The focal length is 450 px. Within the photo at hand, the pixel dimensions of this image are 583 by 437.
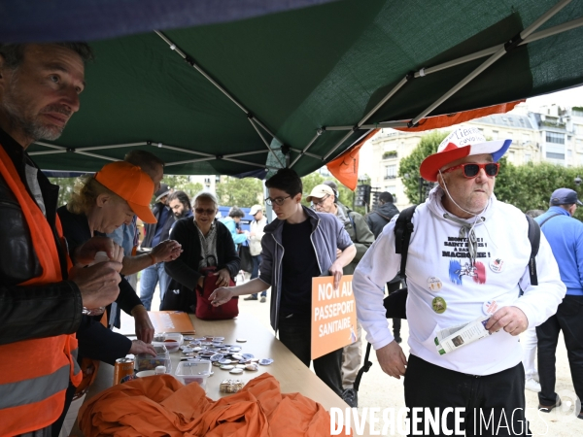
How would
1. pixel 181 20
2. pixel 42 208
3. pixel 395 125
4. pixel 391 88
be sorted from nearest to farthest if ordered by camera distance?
pixel 181 20
pixel 42 208
pixel 391 88
pixel 395 125

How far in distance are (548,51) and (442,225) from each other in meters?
0.83

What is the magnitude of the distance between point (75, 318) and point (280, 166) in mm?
3204

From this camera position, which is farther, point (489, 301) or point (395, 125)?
point (395, 125)

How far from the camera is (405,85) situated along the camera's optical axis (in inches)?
83.1

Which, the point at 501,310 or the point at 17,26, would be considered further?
the point at 501,310

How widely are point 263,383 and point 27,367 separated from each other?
735 millimetres

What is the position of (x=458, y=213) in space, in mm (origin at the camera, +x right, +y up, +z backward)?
(794, 25, -2125)

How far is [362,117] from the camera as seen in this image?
2.64m

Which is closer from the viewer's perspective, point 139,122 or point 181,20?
point 181,20

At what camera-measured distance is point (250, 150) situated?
436cm

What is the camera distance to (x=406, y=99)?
2281 mm

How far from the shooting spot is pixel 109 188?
2.08m

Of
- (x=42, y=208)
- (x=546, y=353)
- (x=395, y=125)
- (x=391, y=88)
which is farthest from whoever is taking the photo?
(x=546, y=353)

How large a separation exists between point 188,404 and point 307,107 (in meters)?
1.86

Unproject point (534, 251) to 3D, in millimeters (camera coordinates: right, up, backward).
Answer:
(1107, -148, -2029)

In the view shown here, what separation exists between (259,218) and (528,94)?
9.79 metres

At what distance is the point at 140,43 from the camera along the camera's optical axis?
8.08 feet

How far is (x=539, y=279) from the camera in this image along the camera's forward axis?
2.05 meters

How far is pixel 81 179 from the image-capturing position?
227 cm

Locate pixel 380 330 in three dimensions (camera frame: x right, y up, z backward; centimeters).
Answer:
(45, -57, -226)

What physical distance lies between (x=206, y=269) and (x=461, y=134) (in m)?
2.04

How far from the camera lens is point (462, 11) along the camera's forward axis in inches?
59.9
